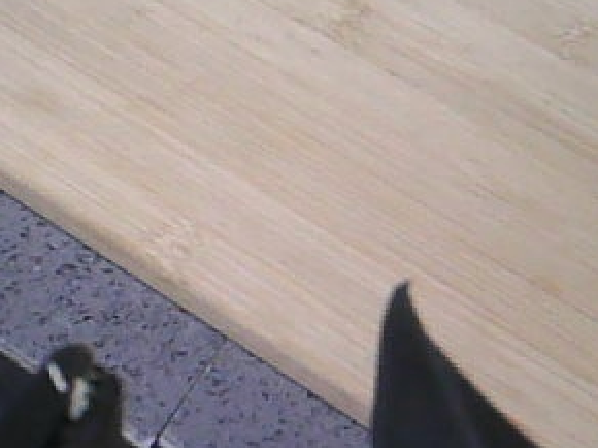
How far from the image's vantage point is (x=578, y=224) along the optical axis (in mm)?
339

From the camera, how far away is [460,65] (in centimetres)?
36.3

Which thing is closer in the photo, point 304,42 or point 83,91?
point 83,91

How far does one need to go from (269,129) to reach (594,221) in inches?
4.33

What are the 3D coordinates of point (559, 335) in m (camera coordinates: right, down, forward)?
(0.078, 0.033, 0.319)

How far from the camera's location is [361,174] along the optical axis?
1.097ft

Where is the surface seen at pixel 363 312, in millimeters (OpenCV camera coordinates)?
(19, 26, 312)

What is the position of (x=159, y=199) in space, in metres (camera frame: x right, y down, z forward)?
(-0.044, -0.008, 0.318)

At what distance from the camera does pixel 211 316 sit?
1.022 feet

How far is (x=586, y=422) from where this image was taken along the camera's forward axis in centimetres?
30.8

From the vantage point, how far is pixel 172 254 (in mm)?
310

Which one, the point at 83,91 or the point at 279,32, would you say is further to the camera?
the point at 279,32

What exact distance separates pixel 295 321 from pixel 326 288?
0.58 inches

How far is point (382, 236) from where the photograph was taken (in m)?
0.324

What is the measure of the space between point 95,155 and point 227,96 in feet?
0.164

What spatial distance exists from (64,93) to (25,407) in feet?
0.813

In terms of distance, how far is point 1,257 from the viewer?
0.316m

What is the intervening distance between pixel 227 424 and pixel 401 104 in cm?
12.3

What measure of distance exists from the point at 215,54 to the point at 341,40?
0.151ft

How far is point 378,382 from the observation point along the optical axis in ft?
0.333
